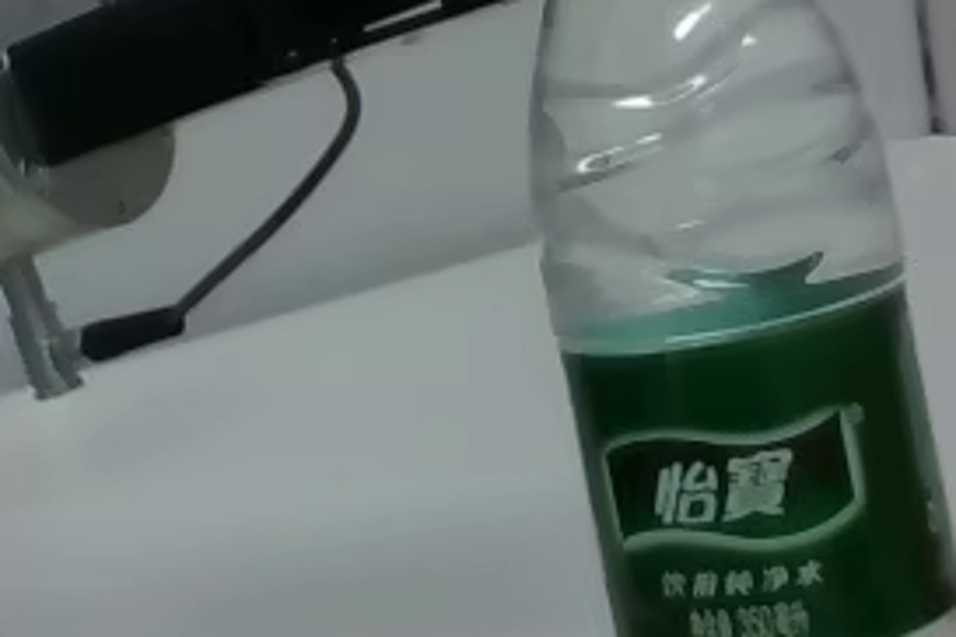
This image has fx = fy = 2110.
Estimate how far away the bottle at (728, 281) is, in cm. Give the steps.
Real span ≈ 6.1 cm
Endpoints: (551, 314), (899, 251)
Span in pixels = √((899 - 551)² + (314 - 251)²) = 354 px
Distance from the camera = focal length · real span / span in pixels = 2110 · 6.1 / 354 = 36.4 cm
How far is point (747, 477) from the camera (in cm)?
36.1
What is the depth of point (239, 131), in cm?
88.8
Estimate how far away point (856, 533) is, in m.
0.362
